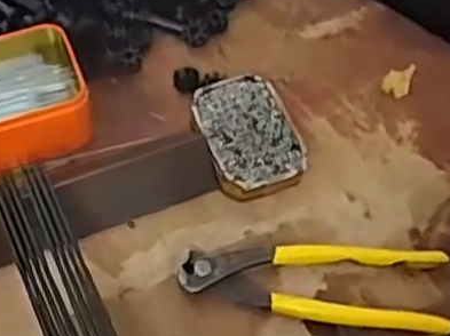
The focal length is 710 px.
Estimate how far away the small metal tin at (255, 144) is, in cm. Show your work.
Edge pixels: (225, 78), (272, 191)
Actual size: about 8.4 cm
Size in the image = sqrt((272 - 225)^2 + (191 - 78)^2) = 122 px
Distance from the camera = focal length * actual size / size in the image = 710 * 8.4 / 122 = 48.9 cm
